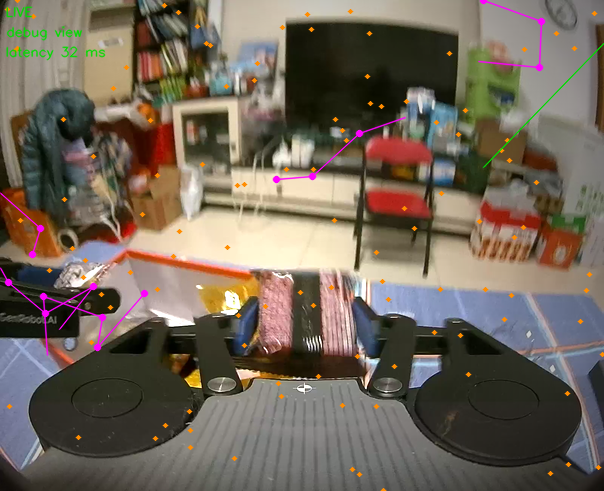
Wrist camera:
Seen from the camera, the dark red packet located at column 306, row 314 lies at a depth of 0.12 m.
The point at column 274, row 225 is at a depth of 1.45 m.
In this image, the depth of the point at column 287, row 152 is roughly 1.43 m.
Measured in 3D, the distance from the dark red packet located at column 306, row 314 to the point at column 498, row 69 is 1.80 m.
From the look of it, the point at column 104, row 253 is 0.47 m from the camera.
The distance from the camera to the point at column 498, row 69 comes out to 1.12 m.
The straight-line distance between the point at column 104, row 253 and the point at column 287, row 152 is 1.13 m.
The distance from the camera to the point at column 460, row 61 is 1.40 m.
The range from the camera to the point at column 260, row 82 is 1.59 m.
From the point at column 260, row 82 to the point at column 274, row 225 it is 0.96 m.
